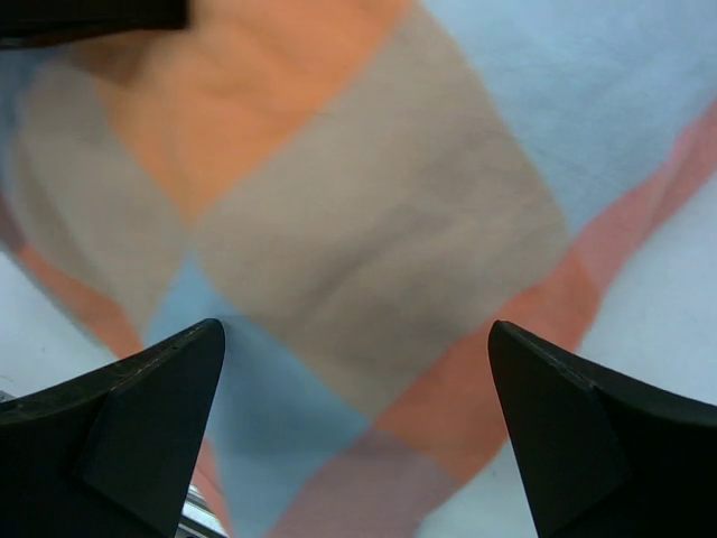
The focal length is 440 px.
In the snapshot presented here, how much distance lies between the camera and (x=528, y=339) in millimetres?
118

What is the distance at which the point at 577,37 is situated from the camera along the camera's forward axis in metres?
0.15

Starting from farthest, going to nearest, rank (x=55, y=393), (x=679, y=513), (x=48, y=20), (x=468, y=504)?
(x=468, y=504) > (x=48, y=20) > (x=55, y=393) > (x=679, y=513)

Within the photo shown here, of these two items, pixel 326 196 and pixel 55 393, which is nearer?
pixel 55 393

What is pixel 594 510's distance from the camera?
81 mm

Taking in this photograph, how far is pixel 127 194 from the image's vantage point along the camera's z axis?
172 millimetres

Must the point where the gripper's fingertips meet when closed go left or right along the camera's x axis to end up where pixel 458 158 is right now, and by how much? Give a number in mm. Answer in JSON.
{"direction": "right", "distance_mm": 38}

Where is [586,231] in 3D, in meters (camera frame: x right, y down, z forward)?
(0.082, -0.013, 0.157)

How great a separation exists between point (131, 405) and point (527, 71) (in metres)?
0.15

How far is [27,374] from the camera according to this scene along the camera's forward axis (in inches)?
13.08

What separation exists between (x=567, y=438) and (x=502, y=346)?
43 millimetres

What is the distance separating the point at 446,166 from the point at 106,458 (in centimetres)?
12.5

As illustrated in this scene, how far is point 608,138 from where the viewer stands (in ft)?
0.49

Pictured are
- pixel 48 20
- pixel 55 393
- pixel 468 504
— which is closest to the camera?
pixel 55 393

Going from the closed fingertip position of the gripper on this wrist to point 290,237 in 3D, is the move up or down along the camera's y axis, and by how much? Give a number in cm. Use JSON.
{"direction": "up", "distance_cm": 2.9}

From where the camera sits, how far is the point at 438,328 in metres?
0.16

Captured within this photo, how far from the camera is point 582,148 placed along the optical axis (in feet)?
0.49

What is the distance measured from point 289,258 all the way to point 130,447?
76mm

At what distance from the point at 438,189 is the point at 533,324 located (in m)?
0.06

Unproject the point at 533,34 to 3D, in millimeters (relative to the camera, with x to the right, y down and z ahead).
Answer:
(60, -79, 148)

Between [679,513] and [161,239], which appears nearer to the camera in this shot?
[679,513]

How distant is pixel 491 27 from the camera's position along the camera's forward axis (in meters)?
0.15

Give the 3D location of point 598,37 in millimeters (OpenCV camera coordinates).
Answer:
(82, -78, 147)

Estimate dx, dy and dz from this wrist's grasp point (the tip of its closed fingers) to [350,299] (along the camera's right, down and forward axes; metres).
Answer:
(0.001, -0.008, 0.004)

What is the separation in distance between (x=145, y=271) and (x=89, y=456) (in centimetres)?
10.6

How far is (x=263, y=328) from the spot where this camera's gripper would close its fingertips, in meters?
0.03

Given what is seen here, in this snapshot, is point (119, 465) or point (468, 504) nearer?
point (119, 465)
